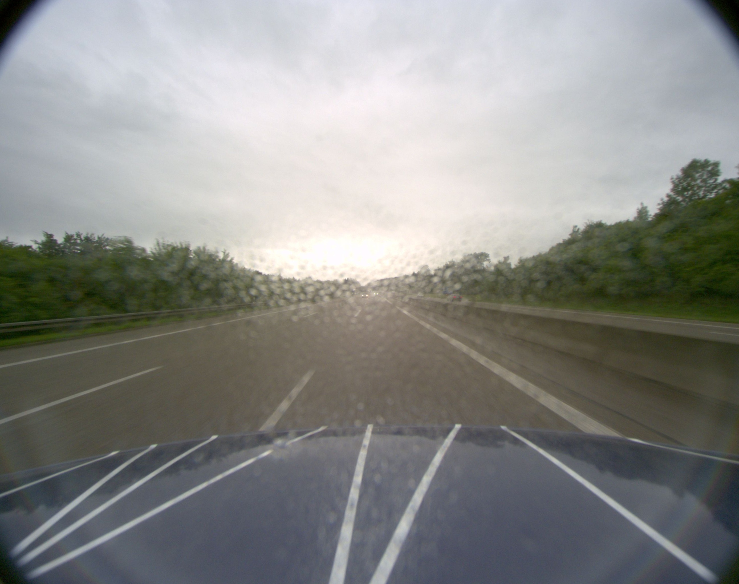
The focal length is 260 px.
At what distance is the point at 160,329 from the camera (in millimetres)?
13443

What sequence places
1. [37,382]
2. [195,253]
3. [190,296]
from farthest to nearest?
[195,253] → [190,296] → [37,382]

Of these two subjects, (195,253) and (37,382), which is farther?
(195,253)

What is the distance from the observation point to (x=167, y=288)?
837 inches

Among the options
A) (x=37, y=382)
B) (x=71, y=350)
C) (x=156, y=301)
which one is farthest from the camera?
(x=156, y=301)

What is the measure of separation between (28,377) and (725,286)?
37392 millimetres

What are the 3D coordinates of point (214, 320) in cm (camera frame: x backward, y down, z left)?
(-1741, 171, 1048)

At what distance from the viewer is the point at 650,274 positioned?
2521 cm

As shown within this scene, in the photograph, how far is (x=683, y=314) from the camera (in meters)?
21.2

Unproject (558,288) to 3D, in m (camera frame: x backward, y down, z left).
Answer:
(-40.36, -1.06, -29.25)

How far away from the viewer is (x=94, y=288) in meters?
14.7

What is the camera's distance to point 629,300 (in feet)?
90.3

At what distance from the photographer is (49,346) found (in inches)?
368

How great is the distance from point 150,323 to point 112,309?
4.75m

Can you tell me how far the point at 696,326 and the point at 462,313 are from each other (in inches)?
533

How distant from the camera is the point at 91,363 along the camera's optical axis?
6.77 meters

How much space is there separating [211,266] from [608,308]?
42.8m

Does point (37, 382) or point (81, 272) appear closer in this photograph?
point (37, 382)

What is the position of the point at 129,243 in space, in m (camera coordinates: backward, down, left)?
(-17.48, -3.42, 16.30)

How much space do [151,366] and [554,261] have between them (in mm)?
49523

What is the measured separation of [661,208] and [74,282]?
6942 centimetres

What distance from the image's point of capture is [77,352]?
8163mm

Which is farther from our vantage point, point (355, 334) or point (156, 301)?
point (156, 301)
